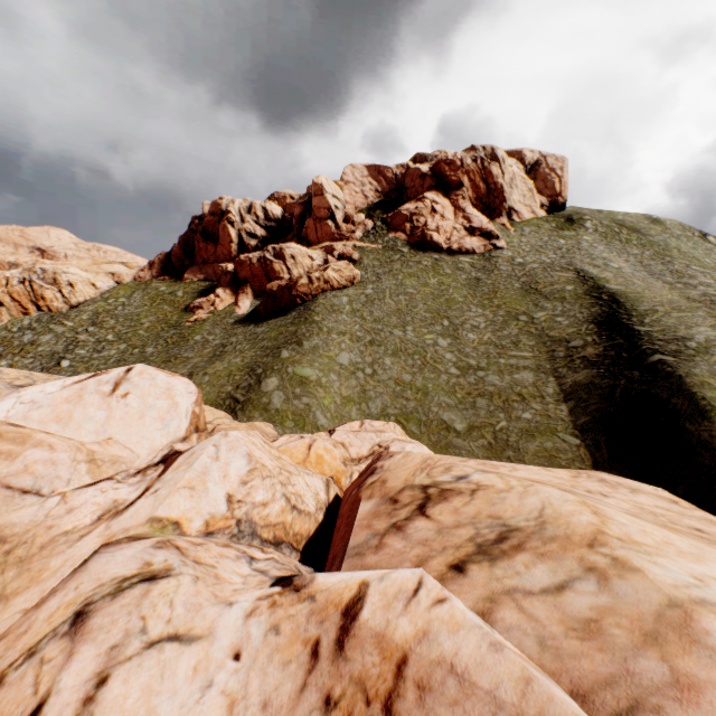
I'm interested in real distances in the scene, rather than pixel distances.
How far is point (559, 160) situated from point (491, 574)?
71106 millimetres

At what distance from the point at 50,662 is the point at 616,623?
6.46 meters

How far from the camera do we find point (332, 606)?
4609 mm

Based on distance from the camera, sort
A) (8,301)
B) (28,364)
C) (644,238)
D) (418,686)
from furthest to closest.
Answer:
(644,238), (8,301), (28,364), (418,686)

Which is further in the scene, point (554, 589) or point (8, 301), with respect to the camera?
point (8, 301)

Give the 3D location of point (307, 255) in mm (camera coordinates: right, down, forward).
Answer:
(-6461, -12992, 45438)

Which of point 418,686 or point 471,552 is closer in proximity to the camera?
point 418,686

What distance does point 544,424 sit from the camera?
22.4 m

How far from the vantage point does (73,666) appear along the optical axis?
4.15 m

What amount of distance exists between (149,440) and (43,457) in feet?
7.91

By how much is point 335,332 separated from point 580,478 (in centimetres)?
2310

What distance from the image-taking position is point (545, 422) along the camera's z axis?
2252cm

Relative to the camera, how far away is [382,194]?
55438 millimetres

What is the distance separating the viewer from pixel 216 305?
140 feet

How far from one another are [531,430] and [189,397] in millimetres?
19657

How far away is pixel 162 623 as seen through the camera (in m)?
4.61

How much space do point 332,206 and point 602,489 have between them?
156 feet

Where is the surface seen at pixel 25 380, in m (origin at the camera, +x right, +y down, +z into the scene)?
(-10.76, 0.74, 11.57)

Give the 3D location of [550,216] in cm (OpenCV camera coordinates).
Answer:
(3004, -2203, 5572)

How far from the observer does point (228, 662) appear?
4.24m

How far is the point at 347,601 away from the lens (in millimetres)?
4625

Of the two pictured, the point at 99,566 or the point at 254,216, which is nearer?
the point at 99,566

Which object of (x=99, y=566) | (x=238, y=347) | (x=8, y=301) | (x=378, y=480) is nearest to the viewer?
(x=99, y=566)
